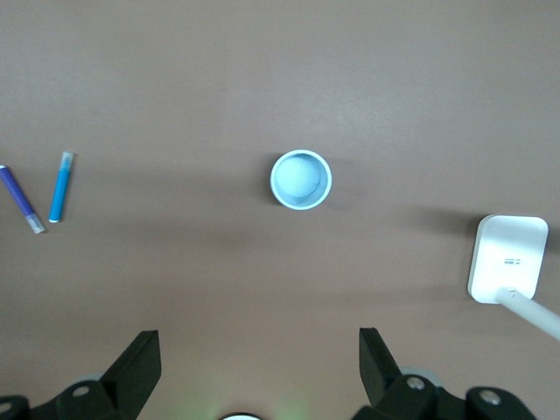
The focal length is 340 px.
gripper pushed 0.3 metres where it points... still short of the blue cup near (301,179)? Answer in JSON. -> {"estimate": true}
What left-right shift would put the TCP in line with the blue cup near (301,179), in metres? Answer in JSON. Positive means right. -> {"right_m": 0.05}
